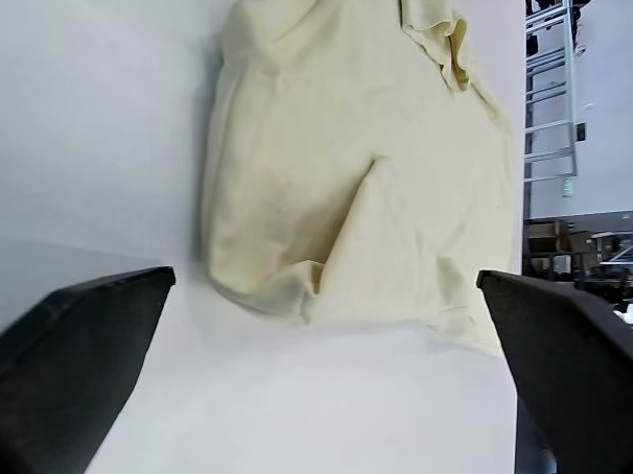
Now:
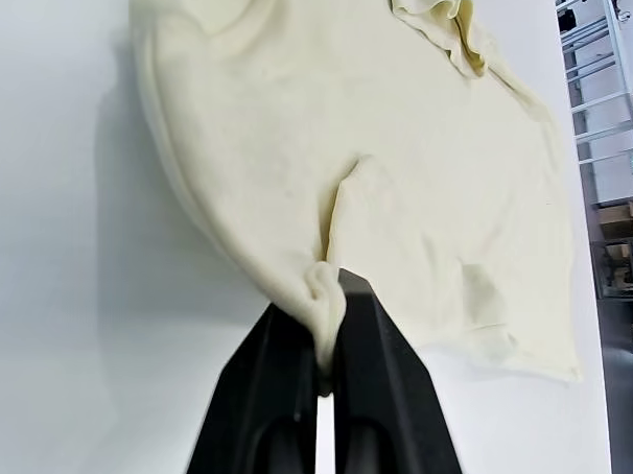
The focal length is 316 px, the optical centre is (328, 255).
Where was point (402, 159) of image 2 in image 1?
[389, 145]
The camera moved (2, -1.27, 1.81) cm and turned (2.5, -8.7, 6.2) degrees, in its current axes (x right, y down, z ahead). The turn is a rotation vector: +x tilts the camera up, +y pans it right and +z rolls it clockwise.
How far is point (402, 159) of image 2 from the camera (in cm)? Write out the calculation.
Match in image 1: (389, 145)
Lens distortion: small
Without the rotation = (389, 145) rotated by (-2.5, 8.7, -6.2) degrees = (427, 148)
Parallax in x = 427 − 402 = 25 px
Pixels from centre = 427 − 328 = 99 px
Depth = (focal length × move right − pixels from centre × move ahead) / parallax = (316 × 2 − 99 × 1.81) / 25 = (632 − 179.19) / 25 = 452.81 / 25 = 18.1 cm
